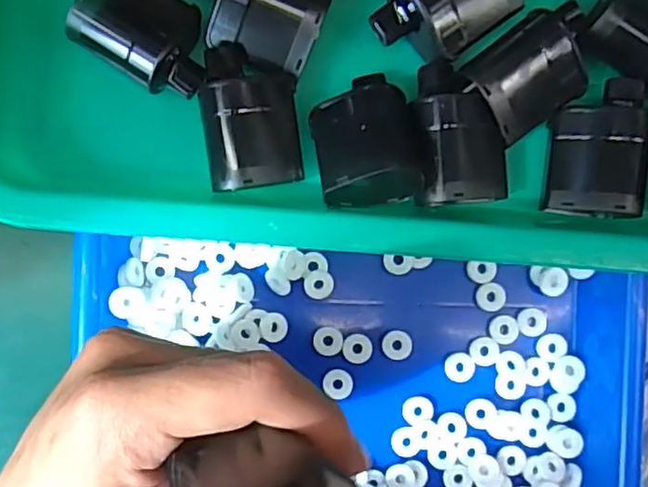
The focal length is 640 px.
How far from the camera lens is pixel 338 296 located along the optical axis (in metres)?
0.296

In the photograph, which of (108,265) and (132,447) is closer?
(132,447)

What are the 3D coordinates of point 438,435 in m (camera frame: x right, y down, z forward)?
(0.052, 0.090, 0.297)

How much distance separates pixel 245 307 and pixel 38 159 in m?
0.108

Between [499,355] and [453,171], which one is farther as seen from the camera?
[499,355]

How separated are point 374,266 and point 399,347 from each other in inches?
1.56

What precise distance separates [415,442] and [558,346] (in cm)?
8.1

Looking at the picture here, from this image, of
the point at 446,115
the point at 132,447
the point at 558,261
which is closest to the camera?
the point at 132,447

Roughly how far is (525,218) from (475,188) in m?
0.029

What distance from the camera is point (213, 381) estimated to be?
0.156 meters

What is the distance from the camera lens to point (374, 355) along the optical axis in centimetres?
29.7

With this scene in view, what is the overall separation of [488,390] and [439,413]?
1.02 inches

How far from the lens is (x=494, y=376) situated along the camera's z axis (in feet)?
0.998

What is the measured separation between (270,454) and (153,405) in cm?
3.3

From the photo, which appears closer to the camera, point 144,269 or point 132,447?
point 132,447

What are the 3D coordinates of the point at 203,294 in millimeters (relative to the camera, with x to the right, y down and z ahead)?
(-55, 24, 283)

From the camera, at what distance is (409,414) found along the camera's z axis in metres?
0.298

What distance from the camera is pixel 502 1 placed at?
0.879ft

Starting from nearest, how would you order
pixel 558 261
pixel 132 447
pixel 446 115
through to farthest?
pixel 132 447, pixel 446 115, pixel 558 261

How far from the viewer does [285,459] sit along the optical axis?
162 millimetres

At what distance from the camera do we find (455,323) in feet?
0.996

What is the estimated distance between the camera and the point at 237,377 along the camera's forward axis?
0.157m

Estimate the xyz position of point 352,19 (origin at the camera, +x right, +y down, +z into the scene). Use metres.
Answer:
(0.010, -0.094, 0.279)
